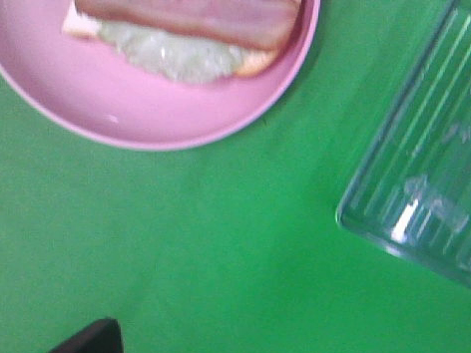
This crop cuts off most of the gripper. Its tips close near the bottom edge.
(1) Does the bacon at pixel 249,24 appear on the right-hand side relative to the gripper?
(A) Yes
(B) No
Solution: (B)
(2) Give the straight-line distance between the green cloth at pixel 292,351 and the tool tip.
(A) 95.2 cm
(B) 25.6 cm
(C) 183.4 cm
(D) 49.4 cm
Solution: (B)
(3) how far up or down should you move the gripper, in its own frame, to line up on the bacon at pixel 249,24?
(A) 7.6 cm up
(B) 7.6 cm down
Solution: (A)
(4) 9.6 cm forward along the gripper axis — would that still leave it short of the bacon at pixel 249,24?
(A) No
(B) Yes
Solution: (B)
